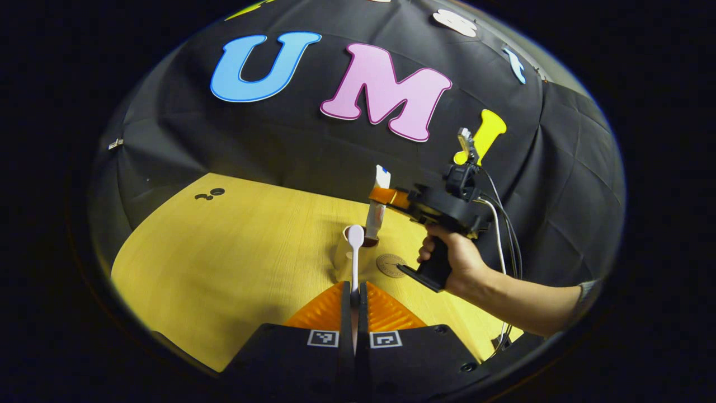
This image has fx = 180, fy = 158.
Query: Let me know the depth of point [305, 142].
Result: 0.51 m
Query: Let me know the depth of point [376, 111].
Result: 0.45 m
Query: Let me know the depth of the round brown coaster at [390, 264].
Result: 0.44 m
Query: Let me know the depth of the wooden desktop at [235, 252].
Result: 0.31 m
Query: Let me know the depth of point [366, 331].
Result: 0.07 m
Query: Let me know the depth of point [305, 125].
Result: 0.47 m
